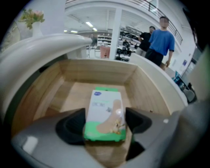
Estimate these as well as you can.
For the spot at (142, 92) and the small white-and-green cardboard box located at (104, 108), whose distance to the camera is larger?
Looks like the spot at (142, 92).
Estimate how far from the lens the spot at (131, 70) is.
The depth is 14.2 cm.
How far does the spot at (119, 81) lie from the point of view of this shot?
Maybe 17.4 cm.
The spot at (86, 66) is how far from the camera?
Depth: 13.7 cm.
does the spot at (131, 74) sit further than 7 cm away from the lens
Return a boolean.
true
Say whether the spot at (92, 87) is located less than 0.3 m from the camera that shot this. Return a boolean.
true
